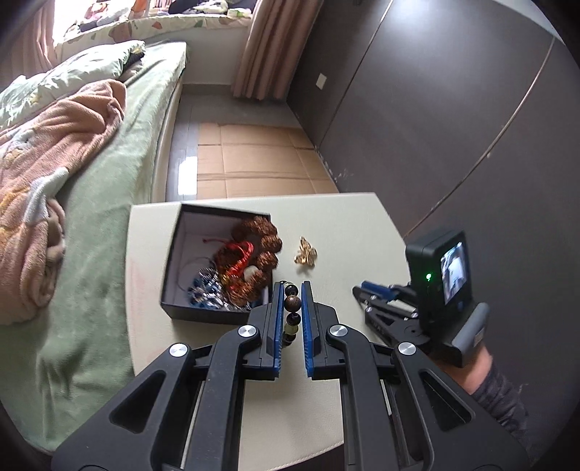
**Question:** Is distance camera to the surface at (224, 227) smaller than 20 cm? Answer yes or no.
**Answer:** no

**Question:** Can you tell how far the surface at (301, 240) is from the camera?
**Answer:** approximately 31.4 cm

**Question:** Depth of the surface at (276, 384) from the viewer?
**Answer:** approximately 20.2 cm

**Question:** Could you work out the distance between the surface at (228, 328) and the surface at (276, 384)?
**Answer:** approximately 8.3 cm

